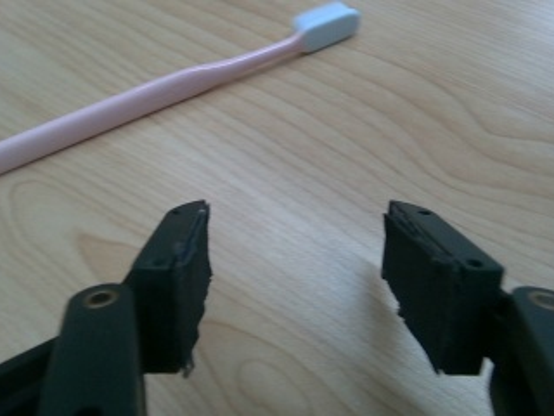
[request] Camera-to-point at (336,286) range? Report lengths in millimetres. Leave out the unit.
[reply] 124
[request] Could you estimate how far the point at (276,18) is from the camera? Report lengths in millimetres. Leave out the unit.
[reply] 182
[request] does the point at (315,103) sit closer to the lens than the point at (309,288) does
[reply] no
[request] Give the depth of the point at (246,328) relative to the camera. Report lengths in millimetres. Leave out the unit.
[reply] 121
